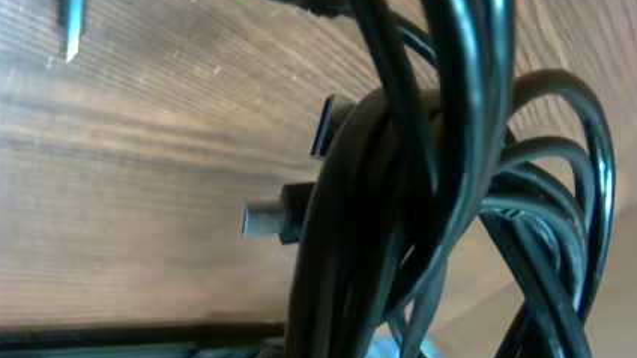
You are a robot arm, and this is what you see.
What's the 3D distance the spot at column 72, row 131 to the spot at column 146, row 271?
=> Straight line: 14.3 cm.
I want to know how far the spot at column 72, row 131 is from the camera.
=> Its depth is about 21.7 cm.
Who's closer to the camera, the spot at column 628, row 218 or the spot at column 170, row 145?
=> The spot at column 170, row 145 is closer to the camera.
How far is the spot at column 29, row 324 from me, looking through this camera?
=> Roughly 32.0 cm.
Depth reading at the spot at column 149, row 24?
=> It's 19.5 cm away.
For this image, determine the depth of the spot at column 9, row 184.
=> Roughly 22.4 cm.
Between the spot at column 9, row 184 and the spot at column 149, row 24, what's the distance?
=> roughly 10.4 cm
